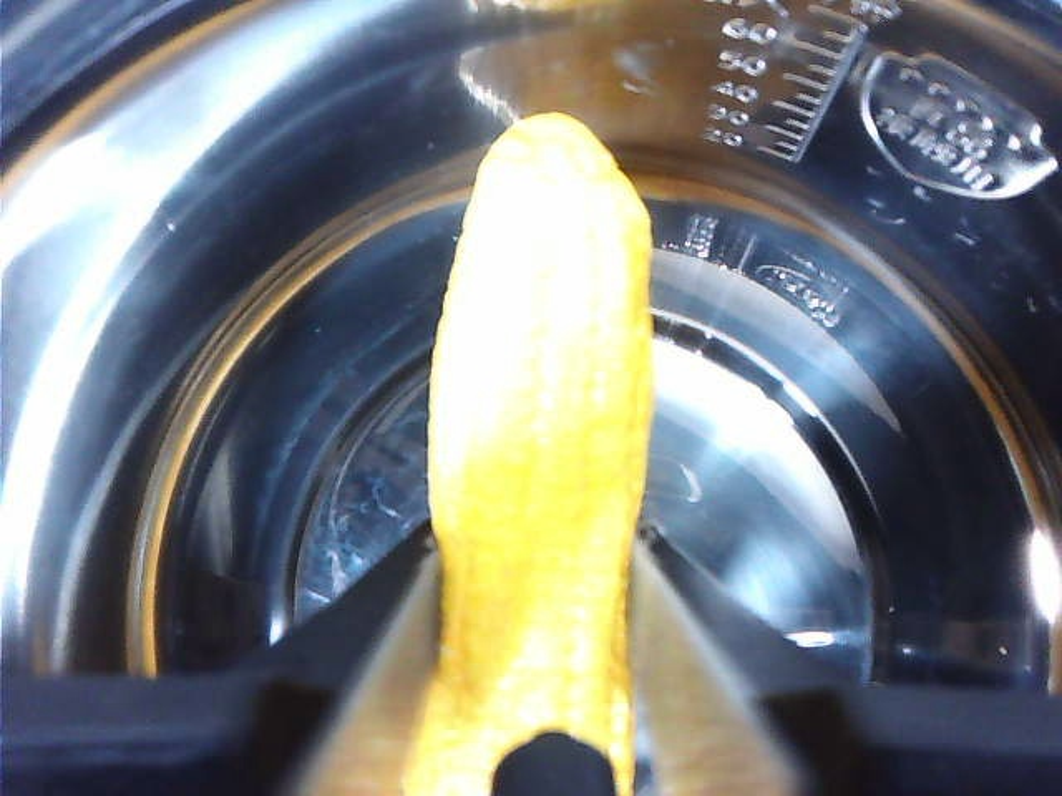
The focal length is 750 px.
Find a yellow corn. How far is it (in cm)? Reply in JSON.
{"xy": [541, 417], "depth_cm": 10.8}
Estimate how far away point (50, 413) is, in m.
0.136
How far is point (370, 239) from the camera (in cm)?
16.5
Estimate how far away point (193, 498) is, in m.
0.171
